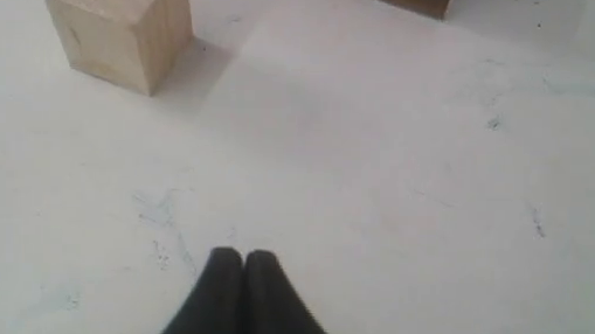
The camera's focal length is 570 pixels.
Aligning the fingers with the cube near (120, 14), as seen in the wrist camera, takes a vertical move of 25 mm up.
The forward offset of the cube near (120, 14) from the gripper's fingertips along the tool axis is 253 mm.
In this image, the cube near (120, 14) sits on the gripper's left.
